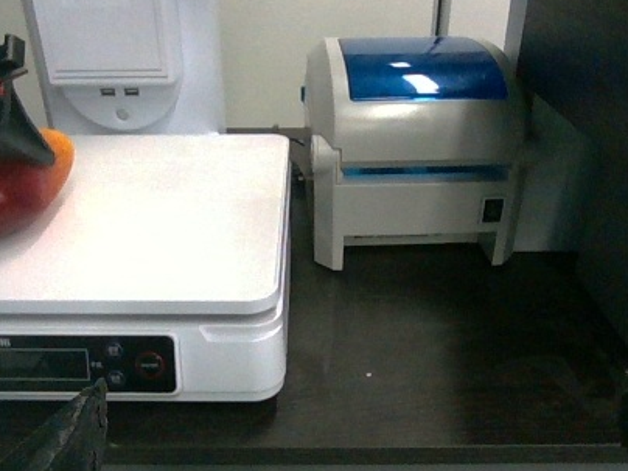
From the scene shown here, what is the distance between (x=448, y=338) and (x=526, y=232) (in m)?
0.146

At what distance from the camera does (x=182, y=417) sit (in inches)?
15.48

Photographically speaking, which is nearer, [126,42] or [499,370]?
[499,370]

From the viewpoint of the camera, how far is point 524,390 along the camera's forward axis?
0.422 metres

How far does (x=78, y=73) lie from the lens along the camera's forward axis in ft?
1.994

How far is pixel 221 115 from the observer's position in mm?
695

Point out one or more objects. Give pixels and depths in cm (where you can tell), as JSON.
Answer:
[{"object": "scale", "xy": [179, 249]}, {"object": "mango", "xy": [5, 190], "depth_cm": 38.5}]

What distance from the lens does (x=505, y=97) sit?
19.43 inches

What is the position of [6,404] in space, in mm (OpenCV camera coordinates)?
(-198, 110, 394)

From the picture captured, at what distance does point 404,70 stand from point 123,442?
34.1cm

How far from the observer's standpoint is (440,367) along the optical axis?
1.451 ft

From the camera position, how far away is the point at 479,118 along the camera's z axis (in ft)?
1.613

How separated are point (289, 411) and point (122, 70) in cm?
38.1

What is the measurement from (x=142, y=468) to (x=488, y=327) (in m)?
0.270

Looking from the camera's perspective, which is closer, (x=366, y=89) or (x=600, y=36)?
(x=600, y=36)

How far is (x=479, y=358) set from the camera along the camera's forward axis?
1.476 ft

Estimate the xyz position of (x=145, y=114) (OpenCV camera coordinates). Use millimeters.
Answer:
(-177, -127, 656)
